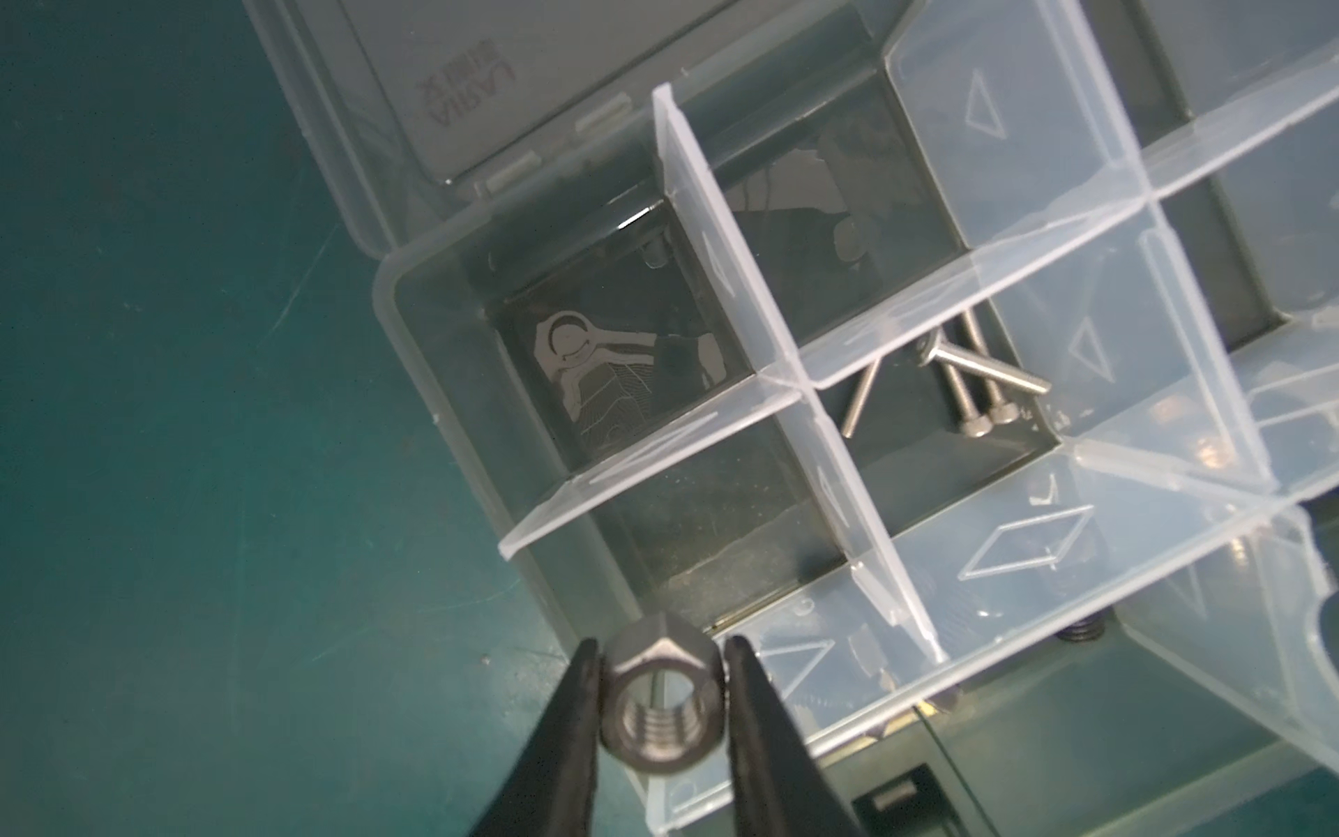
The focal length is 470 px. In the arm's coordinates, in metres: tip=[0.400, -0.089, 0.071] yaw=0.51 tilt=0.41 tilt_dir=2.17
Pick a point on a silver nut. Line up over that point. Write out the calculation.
Silver nut: pixel (664, 723)
Where the gripper would land: (657, 677)
Gap right in the image ~ 0.002 m
Gap up in the image ~ -0.002 m
Image right, in the arm's axes = (cos(yaw), sin(yaw)) = (cos(0.51), sin(0.51)) = (0.873, 0.488)
Image up, in the arm's axes = (-sin(yaw), cos(yaw)) = (-0.488, 0.873)
Move = gap right * image right + gap up * image up = 0.002 * (0.873, 0.488) + (-0.002) * (-0.488, 0.873) = (0.003, -0.001) m
New position = tip + move = (0.400, -0.089) + (0.003, -0.001) = (0.403, -0.090) m
Distance to move = sqrt(0.003**2 + (-0.001)**2) = 0.003 m
Lined up before moving (within 0.02 m)? 0.003 < 0.02, so yes
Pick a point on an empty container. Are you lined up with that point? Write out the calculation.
Empty container: pixel (702, 552)
Where the gripper would land: (657, 677)
Gap right in the image ~ 0.013 m
Gap up in the image ~ 0.003 m
Image right, in the arm's axes = (cos(yaw), sin(yaw)) = (cos(0.51), sin(0.51)) = (0.873, 0.488)
Image up, in the arm's axes = (-sin(yaw), cos(yaw)) = (-0.488, 0.873)
Move = gap right * image right + gap up * image up = 0.013 * (0.873, 0.488) + 0.003 * (-0.488, 0.873) = (0.010, 0.009) m
New position = tip + move = (0.400, -0.089) + (0.010, 0.009) = (0.410, -0.080) m
Distance to move = sqrt(0.010**2 + 0.009**2) = 0.013 m
Lined up (within 0.02 m)? 0.013 < 0.02, so yes
